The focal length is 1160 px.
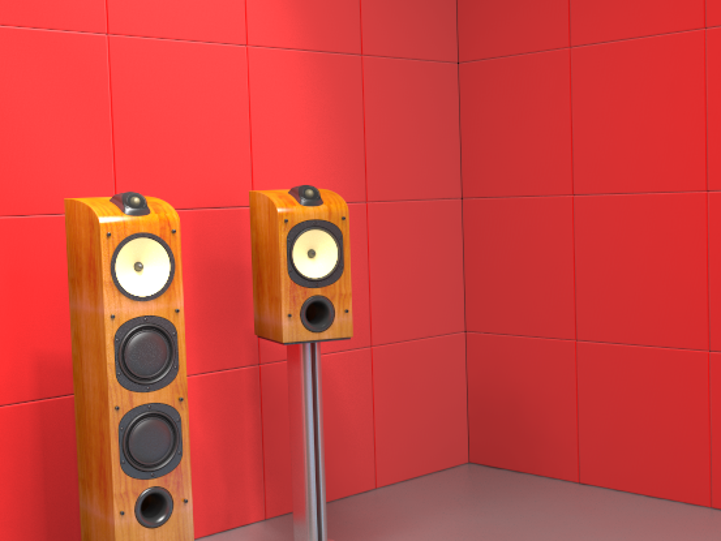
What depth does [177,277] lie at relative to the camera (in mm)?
2770

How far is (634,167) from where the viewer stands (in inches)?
149

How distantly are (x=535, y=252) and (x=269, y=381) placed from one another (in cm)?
108

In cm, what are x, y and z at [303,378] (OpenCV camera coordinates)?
(-16, 29, 313)

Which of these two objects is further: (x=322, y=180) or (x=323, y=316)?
(x=322, y=180)

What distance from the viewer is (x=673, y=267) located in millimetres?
3706

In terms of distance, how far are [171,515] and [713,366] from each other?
1.80m

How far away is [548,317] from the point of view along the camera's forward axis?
4.07 meters

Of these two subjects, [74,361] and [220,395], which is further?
[220,395]

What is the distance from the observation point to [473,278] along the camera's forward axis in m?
4.30

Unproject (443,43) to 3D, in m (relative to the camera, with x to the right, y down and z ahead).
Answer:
(0.30, -0.83, 4.23)

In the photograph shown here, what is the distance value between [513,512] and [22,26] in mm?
2077

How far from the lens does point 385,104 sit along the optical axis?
4020 mm

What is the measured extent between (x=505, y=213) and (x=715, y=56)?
3.12ft

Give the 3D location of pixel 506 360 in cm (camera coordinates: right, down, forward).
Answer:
(53, 33, 422)

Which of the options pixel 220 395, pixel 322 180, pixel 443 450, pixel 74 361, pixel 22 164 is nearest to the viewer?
pixel 74 361

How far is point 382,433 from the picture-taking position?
4049mm

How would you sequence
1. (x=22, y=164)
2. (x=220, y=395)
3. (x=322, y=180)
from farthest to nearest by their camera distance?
(x=322, y=180)
(x=220, y=395)
(x=22, y=164)

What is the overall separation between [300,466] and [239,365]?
1.73 ft

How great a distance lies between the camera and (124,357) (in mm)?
2700

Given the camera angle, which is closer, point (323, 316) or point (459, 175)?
point (323, 316)

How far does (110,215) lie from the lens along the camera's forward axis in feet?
8.80

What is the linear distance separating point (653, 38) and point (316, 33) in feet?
3.56
